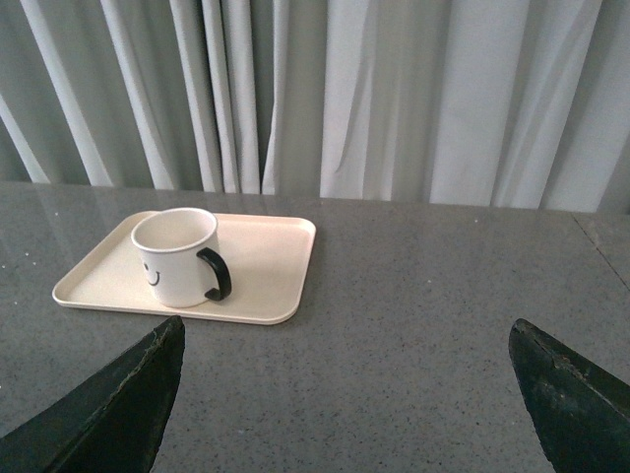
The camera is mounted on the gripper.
What's the horizontal offset of the handle from the tool tip in this view (cm)? A rough figure will do. I'd say 12 cm to the left.
Is the gap between the fingertips and the mug smaller than 70 cm? (Y/N) Y
How far away along the pointing direction is the handle from the gripper fingertips (cm)? A rough figure will do. Close to 28 cm.
